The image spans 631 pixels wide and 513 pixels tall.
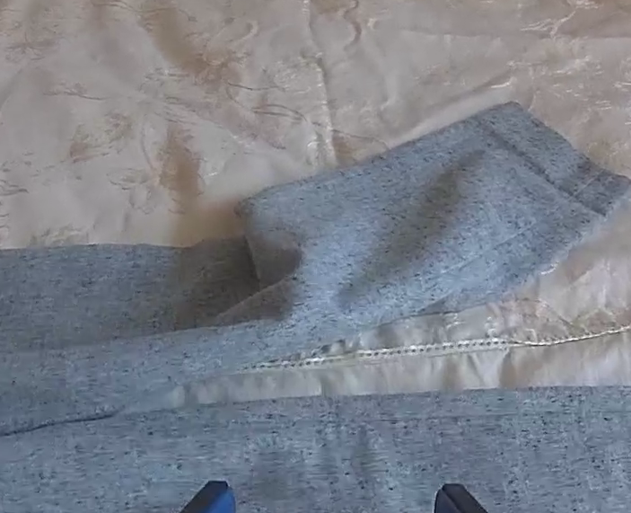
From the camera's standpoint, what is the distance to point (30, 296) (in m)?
0.410

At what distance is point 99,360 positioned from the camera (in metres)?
0.335

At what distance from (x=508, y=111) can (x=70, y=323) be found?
37.7 cm

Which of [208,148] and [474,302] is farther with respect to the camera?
[208,148]

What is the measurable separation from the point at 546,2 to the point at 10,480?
2.253ft

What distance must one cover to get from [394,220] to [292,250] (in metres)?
0.095

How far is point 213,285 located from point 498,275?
0.580 ft

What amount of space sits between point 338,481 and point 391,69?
393 millimetres

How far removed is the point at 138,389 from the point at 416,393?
0.146 metres

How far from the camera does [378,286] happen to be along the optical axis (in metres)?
0.372

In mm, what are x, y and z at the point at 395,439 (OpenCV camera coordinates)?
(40, 92, 330)

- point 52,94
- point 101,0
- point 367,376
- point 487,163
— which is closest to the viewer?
point 367,376

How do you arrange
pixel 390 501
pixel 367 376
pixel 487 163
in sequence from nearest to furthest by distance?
pixel 390 501, pixel 367 376, pixel 487 163

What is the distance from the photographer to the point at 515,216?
442mm

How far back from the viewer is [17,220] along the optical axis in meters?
0.466

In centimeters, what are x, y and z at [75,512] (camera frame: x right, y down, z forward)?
(-12.4, 12.7, 31.0)

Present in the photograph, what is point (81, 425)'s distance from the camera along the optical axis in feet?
1.085

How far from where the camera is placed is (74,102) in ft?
1.862

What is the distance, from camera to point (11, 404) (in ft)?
1.101

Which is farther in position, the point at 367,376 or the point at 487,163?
the point at 487,163

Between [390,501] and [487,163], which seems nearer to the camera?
[390,501]

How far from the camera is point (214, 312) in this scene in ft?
1.307

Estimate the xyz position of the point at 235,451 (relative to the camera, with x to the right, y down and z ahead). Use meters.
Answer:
(-0.040, 0.096, 0.324)
